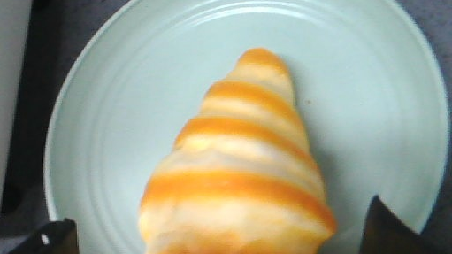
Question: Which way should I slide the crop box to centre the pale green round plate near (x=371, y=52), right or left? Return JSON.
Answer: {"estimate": "right"}

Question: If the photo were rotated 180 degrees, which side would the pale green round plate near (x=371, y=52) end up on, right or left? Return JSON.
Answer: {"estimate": "left"}

